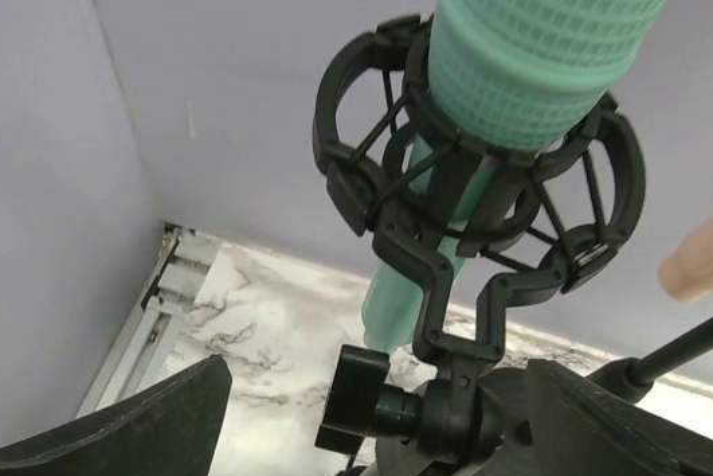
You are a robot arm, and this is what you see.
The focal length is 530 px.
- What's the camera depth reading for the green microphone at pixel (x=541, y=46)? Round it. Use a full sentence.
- The range from the camera to the green microphone at pixel (x=541, y=46) is 10 centimeters.
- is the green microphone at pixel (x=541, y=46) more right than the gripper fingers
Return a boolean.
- True
